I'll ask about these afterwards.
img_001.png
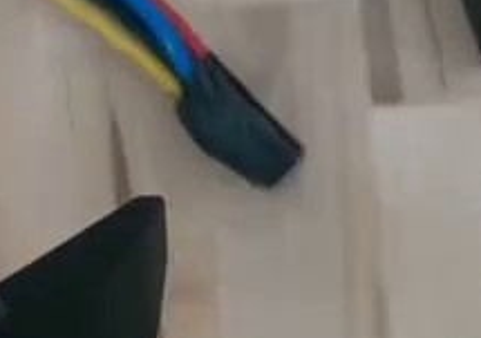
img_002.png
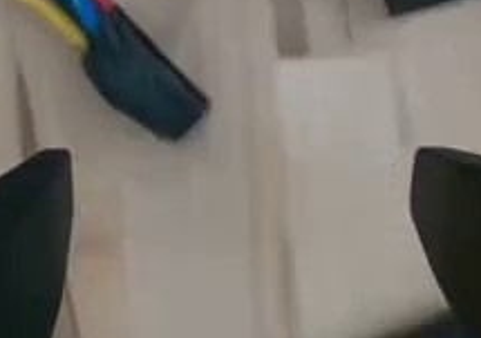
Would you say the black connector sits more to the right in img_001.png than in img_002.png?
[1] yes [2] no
[1]
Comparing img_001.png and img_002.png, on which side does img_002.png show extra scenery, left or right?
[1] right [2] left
[1]
